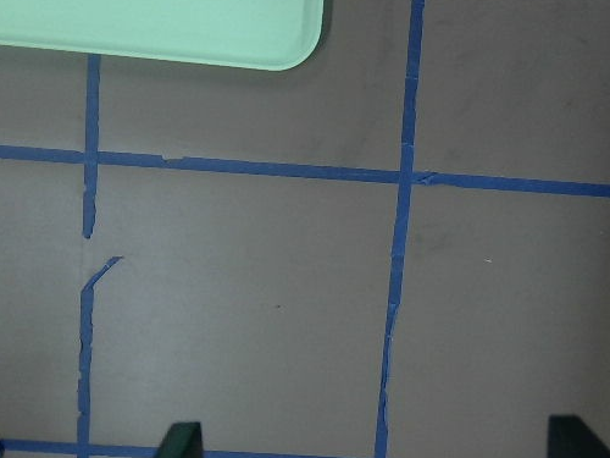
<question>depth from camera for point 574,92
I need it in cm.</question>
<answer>Looks like 43.3 centimeters.</answer>
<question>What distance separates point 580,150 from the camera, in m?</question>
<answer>Roughly 0.438 meters.</answer>
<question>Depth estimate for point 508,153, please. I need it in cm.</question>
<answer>Maybe 43.9 centimeters.</answer>
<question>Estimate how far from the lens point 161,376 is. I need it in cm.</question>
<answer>It's roughly 46.4 centimeters from the lens.</answer>
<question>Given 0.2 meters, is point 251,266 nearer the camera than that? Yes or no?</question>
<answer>No.</answer>
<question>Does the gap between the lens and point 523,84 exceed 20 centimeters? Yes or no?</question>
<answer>Yes.</answer>
